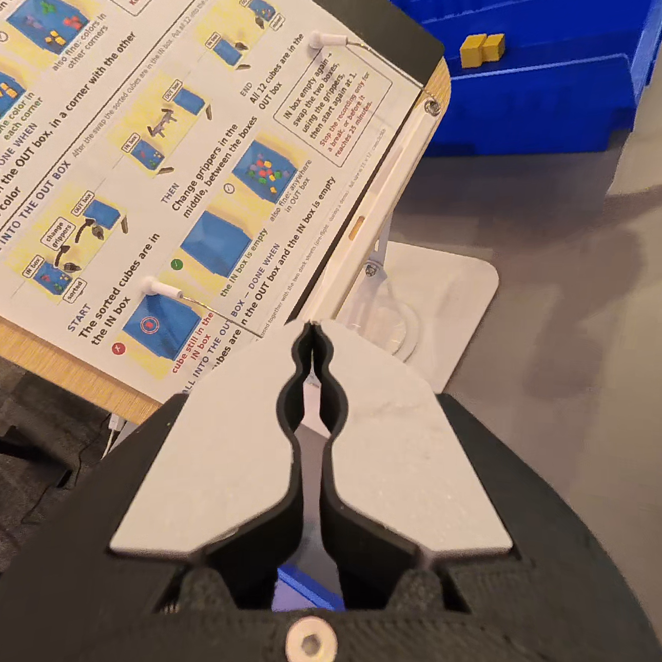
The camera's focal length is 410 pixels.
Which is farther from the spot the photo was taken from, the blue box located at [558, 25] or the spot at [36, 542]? The farther one is the blue box located at [558, 25].
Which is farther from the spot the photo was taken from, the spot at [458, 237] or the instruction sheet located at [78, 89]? The farther one is the spot at [458, 237].
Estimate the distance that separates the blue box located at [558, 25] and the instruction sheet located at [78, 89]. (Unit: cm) They're about 54.8 centimeters apart.
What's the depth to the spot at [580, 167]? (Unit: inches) 17.2 inches.
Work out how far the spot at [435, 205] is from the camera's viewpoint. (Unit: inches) It's roughly 19.1 inches from the lens.
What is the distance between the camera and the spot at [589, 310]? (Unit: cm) The spot at [589, 310] sits about 35.9 centimeters away.
